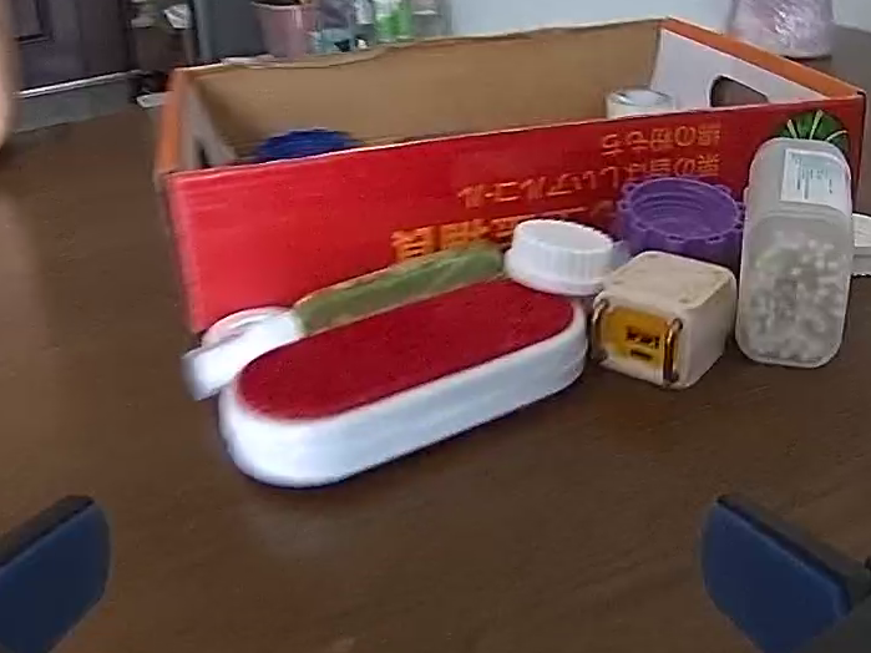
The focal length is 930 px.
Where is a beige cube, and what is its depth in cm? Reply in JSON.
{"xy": [663, 314], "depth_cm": 31.2}
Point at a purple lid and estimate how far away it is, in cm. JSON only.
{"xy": [675, 217], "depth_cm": 36.1}
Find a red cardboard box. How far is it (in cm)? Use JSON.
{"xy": [514, 177], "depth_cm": 38.0}
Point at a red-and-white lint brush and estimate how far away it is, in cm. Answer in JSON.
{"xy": [401, 370], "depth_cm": 29.1}
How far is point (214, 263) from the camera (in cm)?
36.0
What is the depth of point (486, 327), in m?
0.31
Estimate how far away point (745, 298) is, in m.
0.32
